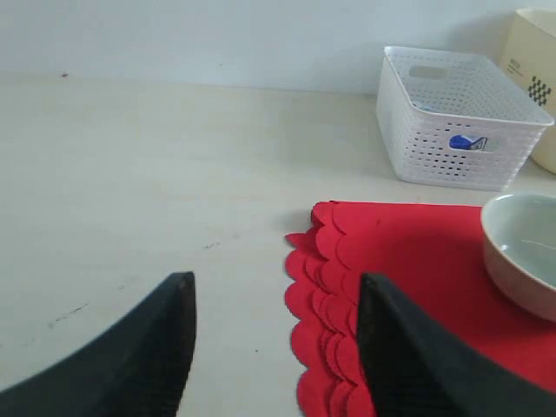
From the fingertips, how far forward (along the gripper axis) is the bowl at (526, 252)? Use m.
Looks like 0.241 meters.

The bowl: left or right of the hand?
Right, no doubt.

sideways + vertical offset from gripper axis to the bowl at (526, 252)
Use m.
Go 0.221 meters to the right and 0.116 meters down.

